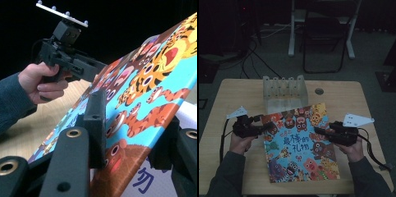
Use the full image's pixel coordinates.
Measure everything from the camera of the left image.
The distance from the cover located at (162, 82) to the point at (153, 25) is one thousand two hundred seven millimetres.
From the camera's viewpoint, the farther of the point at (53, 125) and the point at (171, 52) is the point at (53, 125).
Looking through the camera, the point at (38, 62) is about three hundred thirty-five millimetres away.
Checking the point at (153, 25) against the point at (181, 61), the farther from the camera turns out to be the point at (153, 25).
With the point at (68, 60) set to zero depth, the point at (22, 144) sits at one hundred fourteen millimetres.
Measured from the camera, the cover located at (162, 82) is eighty-nine millimetres away.
